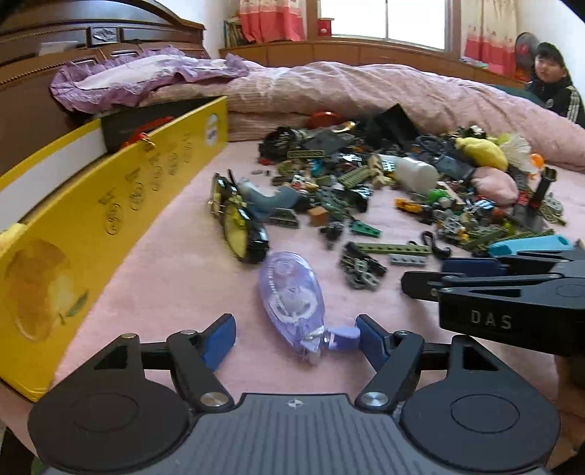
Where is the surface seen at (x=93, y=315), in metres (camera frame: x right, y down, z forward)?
(-0.159, 0.048, 0.167)

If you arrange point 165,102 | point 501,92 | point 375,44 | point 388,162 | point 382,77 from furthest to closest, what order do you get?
point 375,44 > point 501,92 > point 382,77 > point 165,102 > point 388,162

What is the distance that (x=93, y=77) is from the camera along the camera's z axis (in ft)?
1.467

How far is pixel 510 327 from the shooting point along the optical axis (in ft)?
0.278

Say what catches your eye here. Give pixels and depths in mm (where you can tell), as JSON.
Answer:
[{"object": "yellow box", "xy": [91, 215], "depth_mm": 163}, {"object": "clear purple correction tape dispenser", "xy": [293, 297]}, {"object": "person", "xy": [552, 80]}, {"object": "folded quilt", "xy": [366, 91], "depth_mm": 468}]

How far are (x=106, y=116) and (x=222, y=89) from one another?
0.277 metres

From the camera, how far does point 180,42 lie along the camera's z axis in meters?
1.025

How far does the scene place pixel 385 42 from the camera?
1918 mm

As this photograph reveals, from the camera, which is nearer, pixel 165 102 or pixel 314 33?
pixel 165 102

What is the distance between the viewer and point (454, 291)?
0.386 feet

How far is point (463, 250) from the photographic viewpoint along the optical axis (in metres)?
0.217

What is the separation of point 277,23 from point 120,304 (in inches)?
102.16

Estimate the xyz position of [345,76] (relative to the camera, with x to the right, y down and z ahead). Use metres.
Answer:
(0.107, -0.386, 0.492)

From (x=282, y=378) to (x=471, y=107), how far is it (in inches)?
27.44

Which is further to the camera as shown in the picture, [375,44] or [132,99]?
[375,44]

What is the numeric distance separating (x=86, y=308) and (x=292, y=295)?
165 millimetres

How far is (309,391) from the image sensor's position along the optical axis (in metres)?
0.130

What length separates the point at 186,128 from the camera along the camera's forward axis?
0.299 meters
